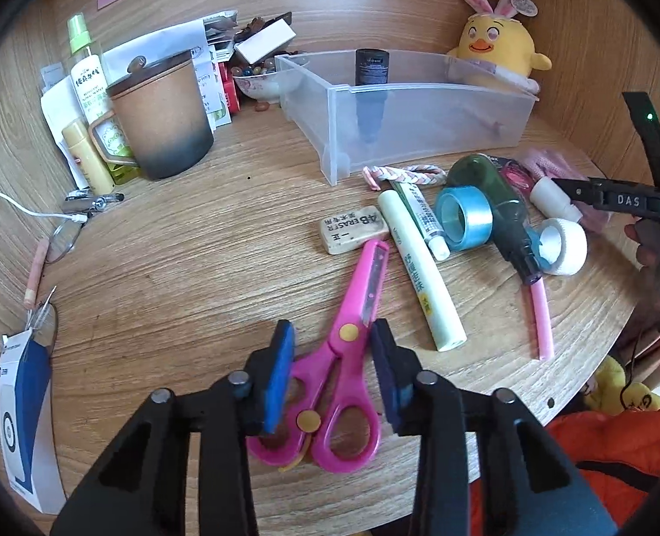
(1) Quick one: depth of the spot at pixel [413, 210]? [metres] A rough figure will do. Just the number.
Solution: 0.16
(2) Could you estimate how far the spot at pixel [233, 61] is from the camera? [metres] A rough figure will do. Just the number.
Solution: 0.25
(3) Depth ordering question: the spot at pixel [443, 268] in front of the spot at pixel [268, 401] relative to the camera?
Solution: no
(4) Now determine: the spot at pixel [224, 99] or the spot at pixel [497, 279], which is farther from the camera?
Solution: spot at pixel [224, 99]
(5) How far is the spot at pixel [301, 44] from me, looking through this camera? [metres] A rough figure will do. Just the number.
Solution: 0.30
